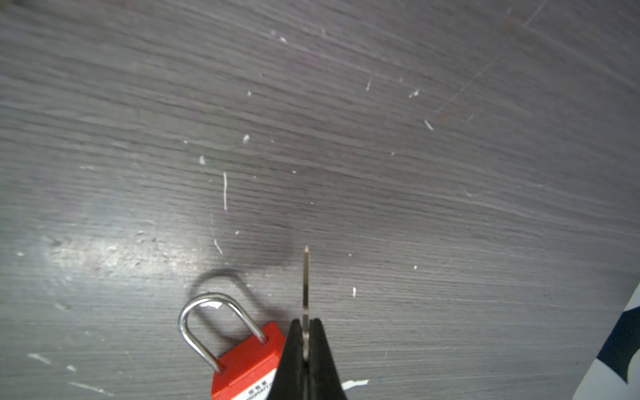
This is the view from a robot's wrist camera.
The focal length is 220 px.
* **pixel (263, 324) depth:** 0.128 m
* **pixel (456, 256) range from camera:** 0.149 m
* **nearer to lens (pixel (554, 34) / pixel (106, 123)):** Pixel (106, 123)
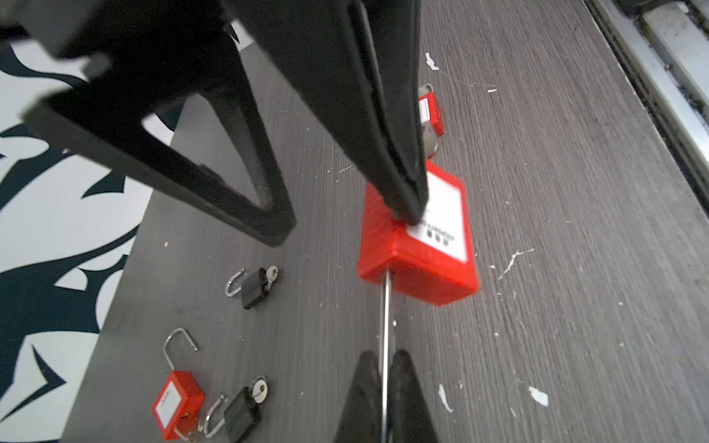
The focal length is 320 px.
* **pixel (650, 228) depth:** 0.187 m
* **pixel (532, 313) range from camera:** 0.211 m
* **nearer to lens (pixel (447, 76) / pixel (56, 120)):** Pixel (56, 120)
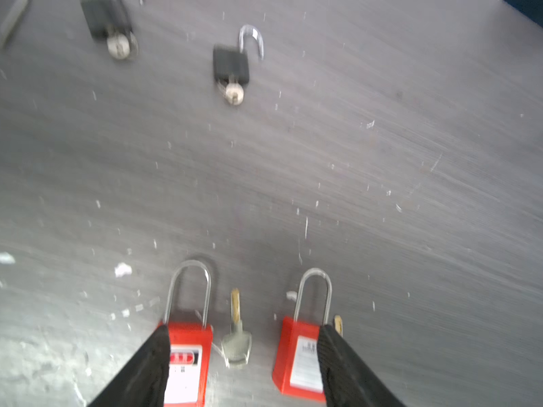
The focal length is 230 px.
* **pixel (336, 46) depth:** 0.269 m
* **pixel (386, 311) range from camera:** 0.227 m
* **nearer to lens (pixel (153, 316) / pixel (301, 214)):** Pixel (153, 316)
